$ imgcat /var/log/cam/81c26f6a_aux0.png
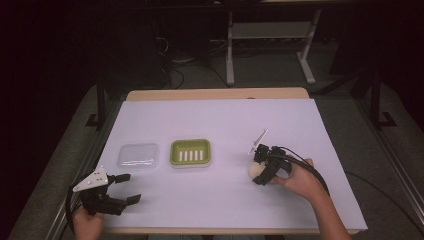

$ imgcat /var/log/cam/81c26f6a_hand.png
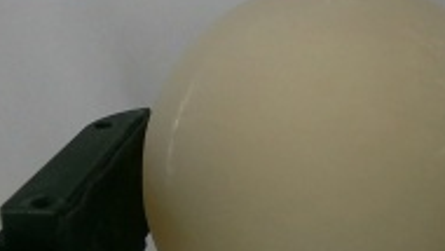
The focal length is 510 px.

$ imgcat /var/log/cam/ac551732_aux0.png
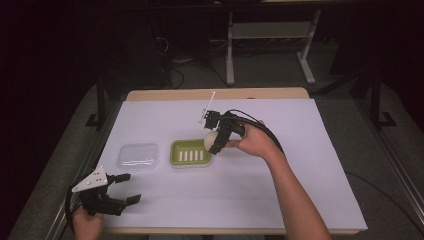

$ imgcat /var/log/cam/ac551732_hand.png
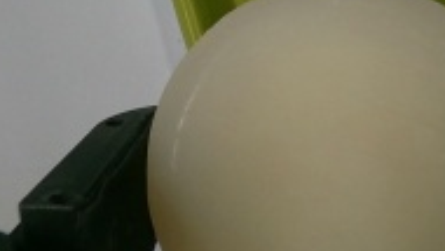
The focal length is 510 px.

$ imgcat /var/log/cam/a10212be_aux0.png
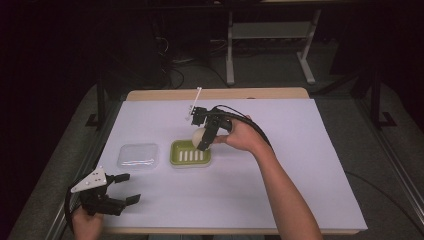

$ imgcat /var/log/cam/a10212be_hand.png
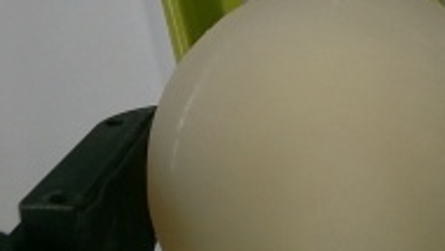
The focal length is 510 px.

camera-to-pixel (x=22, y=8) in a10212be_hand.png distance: 22.2 cm
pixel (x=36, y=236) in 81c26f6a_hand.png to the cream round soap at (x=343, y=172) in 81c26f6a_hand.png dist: 4.1 cm
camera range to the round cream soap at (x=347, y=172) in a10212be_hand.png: 7.3 cm
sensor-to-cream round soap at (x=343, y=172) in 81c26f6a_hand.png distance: 7.2 cm
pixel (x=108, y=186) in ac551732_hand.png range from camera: 7.5 cm
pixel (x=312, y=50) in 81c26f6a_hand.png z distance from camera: 7.3 cm
